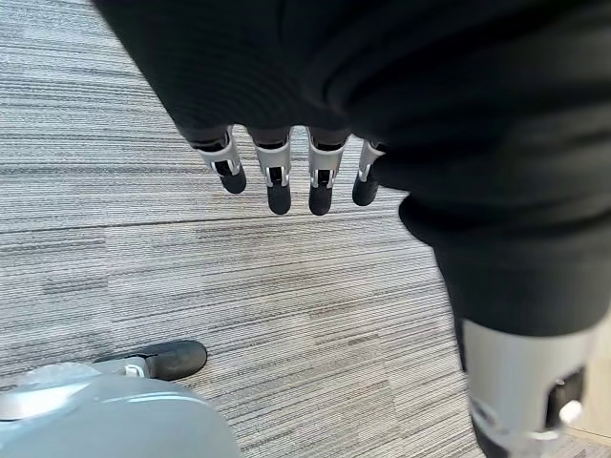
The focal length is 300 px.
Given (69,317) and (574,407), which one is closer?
(574,407)

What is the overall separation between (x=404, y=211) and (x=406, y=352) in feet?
2.231

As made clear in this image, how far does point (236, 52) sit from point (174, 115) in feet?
0.114

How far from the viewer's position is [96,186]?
0.514 meters

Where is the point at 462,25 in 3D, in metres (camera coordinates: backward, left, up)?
(-0.042, -0.021, 0.031)

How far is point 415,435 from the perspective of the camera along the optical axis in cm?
65.7

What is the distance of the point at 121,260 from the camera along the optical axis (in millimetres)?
506

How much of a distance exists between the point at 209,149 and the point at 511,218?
11.7 cm

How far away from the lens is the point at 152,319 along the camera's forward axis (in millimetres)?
505

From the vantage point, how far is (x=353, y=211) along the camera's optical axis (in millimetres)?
672

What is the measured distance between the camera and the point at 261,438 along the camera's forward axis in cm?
53.3

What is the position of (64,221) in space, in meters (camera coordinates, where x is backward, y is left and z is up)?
(-0.491, 0.405, 0.041)

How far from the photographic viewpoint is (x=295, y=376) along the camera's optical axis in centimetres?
57.1

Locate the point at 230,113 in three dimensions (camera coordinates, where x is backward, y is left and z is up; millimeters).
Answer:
(-80, 22, 36)

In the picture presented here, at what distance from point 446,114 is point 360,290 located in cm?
61.7

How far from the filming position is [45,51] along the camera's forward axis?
0.514 m

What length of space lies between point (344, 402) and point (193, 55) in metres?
0.649

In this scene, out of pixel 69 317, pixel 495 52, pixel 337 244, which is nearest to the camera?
pixel 495 52

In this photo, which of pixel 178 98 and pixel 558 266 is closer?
pixel 558 266

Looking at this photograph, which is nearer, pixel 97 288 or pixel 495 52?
pixel 495 52

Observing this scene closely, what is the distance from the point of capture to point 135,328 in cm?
49.6

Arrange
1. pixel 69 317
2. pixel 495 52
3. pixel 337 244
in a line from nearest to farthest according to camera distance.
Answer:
pixel 495 52, pixel 69 317, pixel 337 244

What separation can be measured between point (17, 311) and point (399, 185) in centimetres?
61.6
